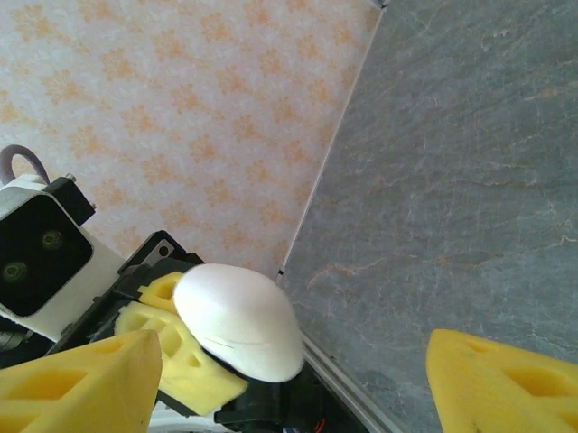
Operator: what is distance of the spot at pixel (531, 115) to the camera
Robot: 37.7 centimeters.
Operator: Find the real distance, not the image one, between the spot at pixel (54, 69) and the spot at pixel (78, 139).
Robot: 11.1 centimeters.
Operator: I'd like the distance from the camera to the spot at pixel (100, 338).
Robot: 14.8 centimeters.
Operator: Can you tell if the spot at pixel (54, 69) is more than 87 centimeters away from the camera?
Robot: Nope.
